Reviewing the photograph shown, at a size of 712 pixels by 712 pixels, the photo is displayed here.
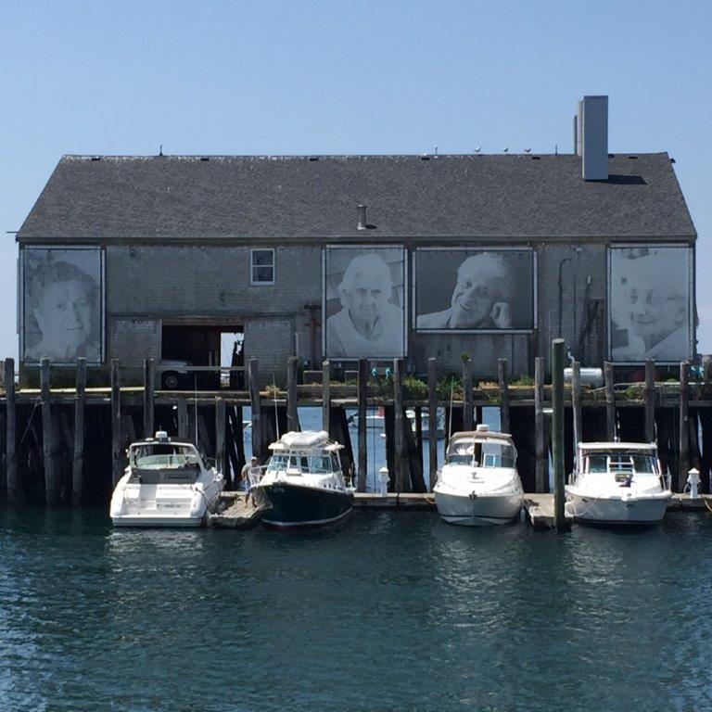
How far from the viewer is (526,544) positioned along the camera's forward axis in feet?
113

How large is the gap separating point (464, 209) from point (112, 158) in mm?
14451

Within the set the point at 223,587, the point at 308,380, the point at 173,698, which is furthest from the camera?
the point at 308,380

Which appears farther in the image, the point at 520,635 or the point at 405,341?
the point at 405,341

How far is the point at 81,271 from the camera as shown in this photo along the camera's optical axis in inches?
1852

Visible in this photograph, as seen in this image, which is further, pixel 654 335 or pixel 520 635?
pixel 654 335

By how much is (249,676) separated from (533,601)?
7.83 meters

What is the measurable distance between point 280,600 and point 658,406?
17948 mm

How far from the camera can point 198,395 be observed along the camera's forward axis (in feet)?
139

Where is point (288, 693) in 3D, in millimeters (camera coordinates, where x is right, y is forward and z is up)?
(-1153, 22188, -5797)

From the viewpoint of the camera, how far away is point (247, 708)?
70.3 feet

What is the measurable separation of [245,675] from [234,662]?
78cm

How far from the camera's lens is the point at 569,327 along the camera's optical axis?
46.2 meters

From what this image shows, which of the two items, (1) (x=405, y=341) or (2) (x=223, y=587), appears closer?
(2) (x=223, y=587)

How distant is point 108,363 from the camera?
4659cm

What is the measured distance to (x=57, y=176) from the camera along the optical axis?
50.6m

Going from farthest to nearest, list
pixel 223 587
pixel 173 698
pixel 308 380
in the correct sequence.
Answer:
pixel 308 380 → pixel 223 587 → pixel 173 698

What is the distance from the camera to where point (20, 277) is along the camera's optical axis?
47.2 meters

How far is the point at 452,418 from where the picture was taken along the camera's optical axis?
4444cm

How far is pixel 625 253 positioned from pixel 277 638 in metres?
25.1

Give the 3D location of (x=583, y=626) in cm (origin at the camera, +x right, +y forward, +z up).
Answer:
(462, 2625, -548)

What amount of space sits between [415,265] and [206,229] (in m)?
7.74

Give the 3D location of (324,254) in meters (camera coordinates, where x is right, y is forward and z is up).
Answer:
(-1.12, 46.44, 3.64)
